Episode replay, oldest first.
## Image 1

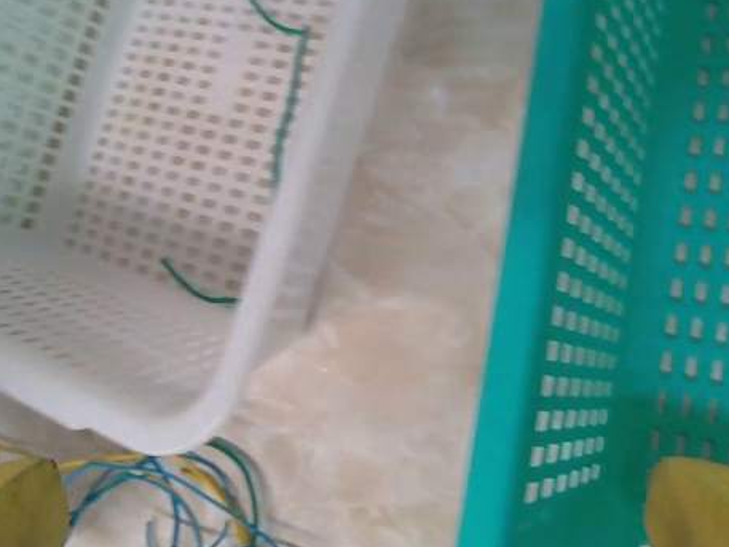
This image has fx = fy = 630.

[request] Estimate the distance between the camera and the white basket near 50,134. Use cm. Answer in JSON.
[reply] {"estimate_cm": 37.5}
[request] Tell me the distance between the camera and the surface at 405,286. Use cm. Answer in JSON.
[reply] {"estimate_cm": 30.3}
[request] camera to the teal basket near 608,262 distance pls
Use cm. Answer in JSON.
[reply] {"estimate_cm": 22.9}
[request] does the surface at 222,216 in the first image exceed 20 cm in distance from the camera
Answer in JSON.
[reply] {"estimate": true}
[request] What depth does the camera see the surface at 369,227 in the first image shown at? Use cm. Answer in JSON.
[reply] {"estimate_cm": 31.4}
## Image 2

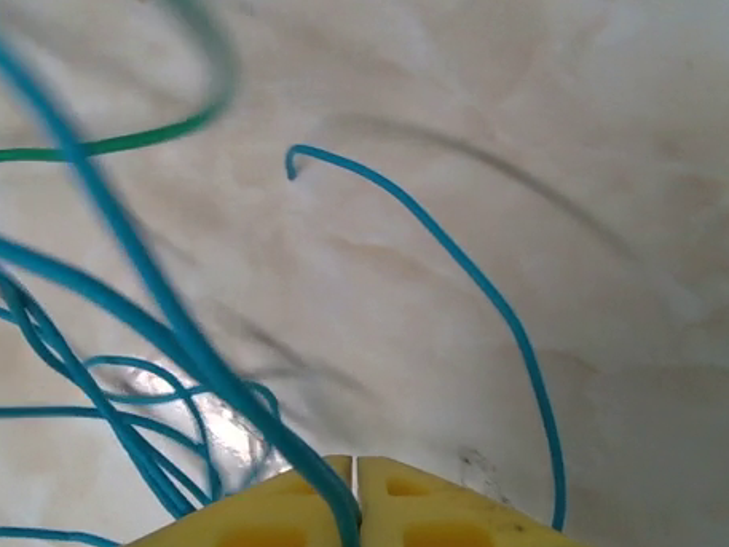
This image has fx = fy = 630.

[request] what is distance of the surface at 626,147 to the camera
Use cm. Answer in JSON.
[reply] {"estimate_cm": 11.8}
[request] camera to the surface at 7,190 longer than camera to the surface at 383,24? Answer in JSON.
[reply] {"estimate": true}
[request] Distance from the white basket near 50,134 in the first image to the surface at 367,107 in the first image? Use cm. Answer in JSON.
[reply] {"estimate_cm": 20.9}
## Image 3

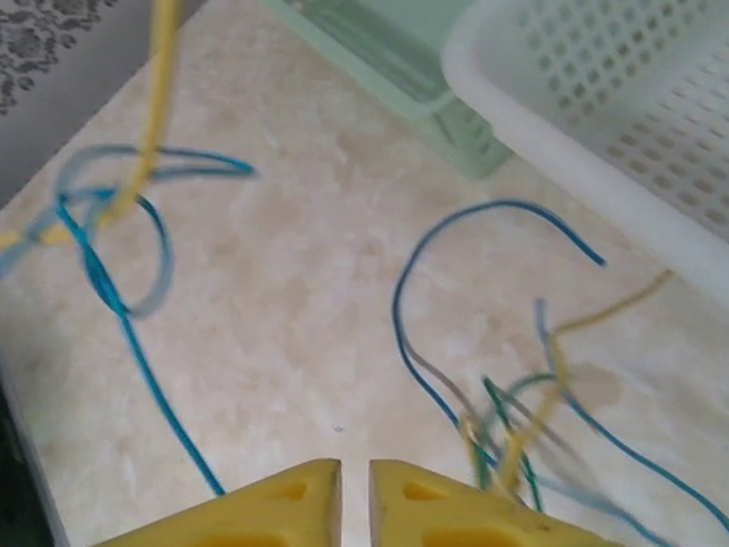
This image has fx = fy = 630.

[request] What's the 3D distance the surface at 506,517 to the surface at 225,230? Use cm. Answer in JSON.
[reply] {"estimate_cm": 39.9}
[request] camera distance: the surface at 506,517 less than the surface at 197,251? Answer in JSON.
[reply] {"estimate": true}
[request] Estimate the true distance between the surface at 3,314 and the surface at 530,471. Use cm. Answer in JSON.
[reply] {"estimate_cm": 44.7}
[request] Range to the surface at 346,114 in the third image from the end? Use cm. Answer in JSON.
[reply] {"estimate_cm": 26.3}
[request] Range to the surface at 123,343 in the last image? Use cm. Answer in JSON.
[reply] {"estimate_cm": 44.4}
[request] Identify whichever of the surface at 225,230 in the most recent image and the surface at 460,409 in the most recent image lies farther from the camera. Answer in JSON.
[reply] {"estimate": "surface at 225,230 in the most recent image"}
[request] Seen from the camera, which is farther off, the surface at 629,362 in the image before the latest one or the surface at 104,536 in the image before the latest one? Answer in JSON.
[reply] {"estimate": "surface at 104,536 in the image before the latest one"}
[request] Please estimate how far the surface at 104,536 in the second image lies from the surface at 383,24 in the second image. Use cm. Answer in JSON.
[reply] {"estimate_cm": 13.6}
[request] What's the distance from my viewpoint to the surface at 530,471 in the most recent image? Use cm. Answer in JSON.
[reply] {"estimate_cm": 29.2}
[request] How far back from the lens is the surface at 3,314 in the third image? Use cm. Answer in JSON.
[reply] {"estimate_cm": 52.1}
